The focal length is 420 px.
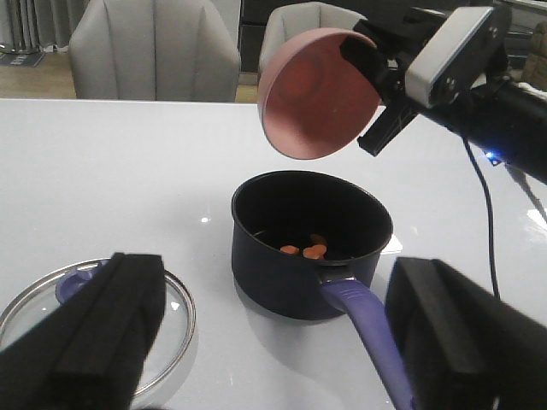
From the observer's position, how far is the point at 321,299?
15.94 inches

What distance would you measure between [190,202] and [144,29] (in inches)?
32.06

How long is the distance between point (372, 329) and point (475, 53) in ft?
0.669

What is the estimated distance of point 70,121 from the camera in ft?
2.486

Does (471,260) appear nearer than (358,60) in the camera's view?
No

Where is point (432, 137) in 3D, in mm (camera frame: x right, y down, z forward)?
(335, -106, 897)

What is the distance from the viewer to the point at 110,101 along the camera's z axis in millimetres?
859

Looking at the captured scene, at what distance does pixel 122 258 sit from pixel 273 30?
1.257m

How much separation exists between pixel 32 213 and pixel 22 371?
524 mm

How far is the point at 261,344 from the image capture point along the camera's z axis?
40.0cm

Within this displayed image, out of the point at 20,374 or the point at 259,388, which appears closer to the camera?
the point at 20,374

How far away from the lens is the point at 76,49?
42.22 inches

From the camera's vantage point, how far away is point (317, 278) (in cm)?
38.4

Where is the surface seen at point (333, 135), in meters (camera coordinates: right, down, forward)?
(0.064, -0.056, 0.450)

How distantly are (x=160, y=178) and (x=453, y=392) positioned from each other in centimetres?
59.2

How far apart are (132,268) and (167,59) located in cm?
124.0

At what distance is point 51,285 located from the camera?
428 millimetres

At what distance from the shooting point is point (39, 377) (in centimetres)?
6.8

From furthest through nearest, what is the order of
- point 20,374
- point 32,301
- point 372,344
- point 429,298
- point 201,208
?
point 201,208, point 32,301, point 372,344, point 429,298, point 20,374

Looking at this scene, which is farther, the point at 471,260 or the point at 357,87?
the point at 471,260

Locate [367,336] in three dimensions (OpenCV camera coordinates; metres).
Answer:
(0.067, 0.107, 0.305)

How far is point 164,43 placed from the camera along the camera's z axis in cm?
123.1

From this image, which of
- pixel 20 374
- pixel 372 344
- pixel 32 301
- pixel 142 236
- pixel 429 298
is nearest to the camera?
pixel 20 374
